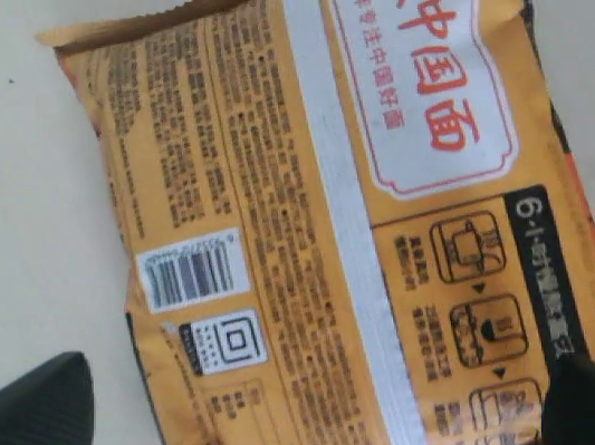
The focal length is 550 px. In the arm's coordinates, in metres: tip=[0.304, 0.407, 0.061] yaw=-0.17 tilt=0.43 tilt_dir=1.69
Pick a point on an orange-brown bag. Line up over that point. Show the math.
Orange-brown bag: pixel (339, 257)
Where the gripper would land: (329, 375)
Gap right in the image ~ 0.002 m
Gap up in the image ~ 0.030 m
Image right, in the arm's axes = (cos(yaw), sin(yaw)) = (cos(-0.17), sin(-0.17)) = (0.986, -0.169)
Image up, in the arm's axes = (-sin(yaw), cos(yaw)) = (0.169, 0.986)
Move = gap right * image right + gap up * image up = 0.002 * (0.986, -0.169) + 0.030 * (0.169, 0.986) = (0.007, 0.029) m
Goal = tip + move = (0.304, 0.407) + (0.007, 0.029) = (0.311, 0.436) m
Length of the move = sqrt(0.007**2 + 0.029**2) = 0.030 m
Already lined up (within 0.02 m)? 0.030 >= 0.02, so no
